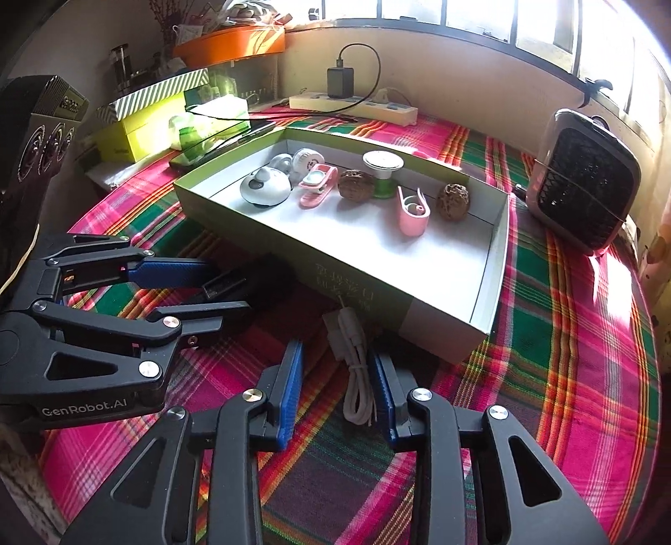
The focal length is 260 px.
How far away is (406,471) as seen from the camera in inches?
3.52

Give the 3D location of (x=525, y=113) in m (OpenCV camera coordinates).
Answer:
(0.363, -0.318, 0.307)

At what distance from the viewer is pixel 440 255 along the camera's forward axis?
169 millimetres

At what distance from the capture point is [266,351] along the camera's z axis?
0.13 meters

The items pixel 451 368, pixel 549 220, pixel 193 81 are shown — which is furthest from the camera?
pixel 193 81

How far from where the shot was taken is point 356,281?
118 mm

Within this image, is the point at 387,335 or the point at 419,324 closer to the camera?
the point at 419,324

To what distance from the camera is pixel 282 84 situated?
0.52m

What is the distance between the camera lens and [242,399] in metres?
0.07

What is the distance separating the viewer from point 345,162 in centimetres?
23.9

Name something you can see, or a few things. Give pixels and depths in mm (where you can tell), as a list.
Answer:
- pink clip (413, 215): 169 mm
- plaid tablecloth (566, 377)
- bundled white cable (356, 377)
- fan heater (587, 184)

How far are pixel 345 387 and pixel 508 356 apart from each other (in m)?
0.10

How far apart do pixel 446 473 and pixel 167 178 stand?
374 millimetres

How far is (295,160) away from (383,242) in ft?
0.39

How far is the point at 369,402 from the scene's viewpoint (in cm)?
10.7

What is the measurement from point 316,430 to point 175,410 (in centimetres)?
6.4

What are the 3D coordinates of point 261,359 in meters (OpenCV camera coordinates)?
(-0.037, 0.040, 0.125)

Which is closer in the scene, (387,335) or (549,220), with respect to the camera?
(387,335)
